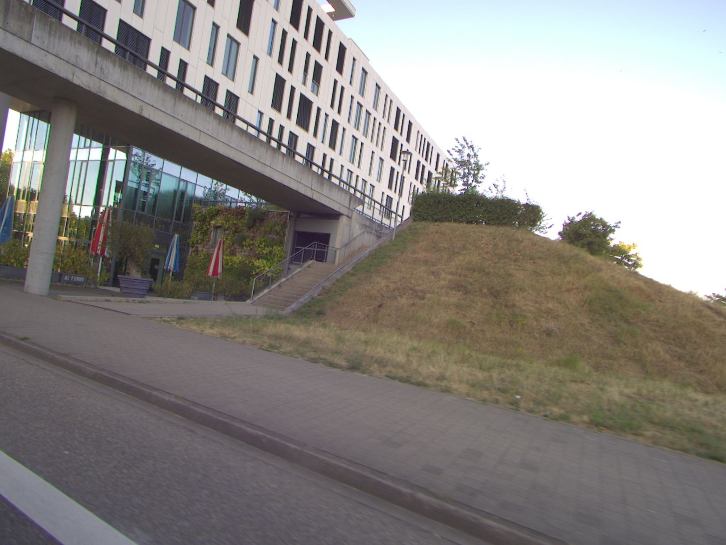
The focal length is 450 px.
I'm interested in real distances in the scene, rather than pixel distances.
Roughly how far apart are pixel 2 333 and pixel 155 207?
26781 millimetres

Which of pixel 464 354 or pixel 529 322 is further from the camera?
pixel 529 322

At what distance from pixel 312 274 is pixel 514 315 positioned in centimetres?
969

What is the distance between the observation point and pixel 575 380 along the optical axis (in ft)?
31.7

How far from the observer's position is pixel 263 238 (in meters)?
26.5

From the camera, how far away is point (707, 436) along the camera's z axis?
610 cm

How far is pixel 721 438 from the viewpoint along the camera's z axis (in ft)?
19.9

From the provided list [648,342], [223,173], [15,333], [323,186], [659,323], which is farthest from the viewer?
[323,186]

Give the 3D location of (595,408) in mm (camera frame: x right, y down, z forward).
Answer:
(3437, 1945, 6778)

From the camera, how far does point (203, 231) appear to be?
94.1 feet

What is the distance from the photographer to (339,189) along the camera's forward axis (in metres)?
23.7

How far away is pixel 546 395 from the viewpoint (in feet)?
24.7

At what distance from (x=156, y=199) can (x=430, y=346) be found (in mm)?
26849

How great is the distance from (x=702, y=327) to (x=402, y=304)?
9162 mm

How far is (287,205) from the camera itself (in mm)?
23917

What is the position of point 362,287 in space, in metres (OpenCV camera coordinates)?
(-0.03, 0.56, 17.29)

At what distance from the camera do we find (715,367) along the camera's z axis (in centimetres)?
1214

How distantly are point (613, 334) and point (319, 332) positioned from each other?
29.2 feet

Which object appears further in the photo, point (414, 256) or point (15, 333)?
point (414, 256)

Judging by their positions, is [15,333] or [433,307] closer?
[15,333]

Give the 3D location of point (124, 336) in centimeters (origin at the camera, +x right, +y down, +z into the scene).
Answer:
(-421, 107, 765)

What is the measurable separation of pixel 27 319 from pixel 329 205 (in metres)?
16.1

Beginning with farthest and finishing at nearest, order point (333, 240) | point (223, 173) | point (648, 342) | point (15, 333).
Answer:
point (333, 240) > point (223, 173) > point (648, 342) > point (15, 333)
